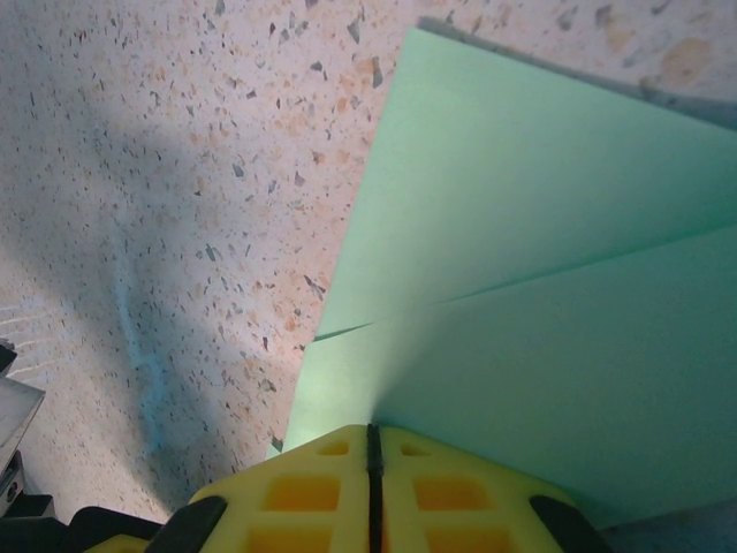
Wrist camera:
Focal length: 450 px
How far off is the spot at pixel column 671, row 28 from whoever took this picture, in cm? 5.0 cm
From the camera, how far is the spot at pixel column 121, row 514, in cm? 14.3 cm
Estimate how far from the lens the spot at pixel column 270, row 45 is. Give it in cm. 9.1 cm
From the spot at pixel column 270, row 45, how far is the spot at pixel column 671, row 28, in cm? 7.0 cm
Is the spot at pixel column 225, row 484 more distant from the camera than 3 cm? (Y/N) Y
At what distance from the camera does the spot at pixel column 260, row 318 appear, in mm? 112 mm
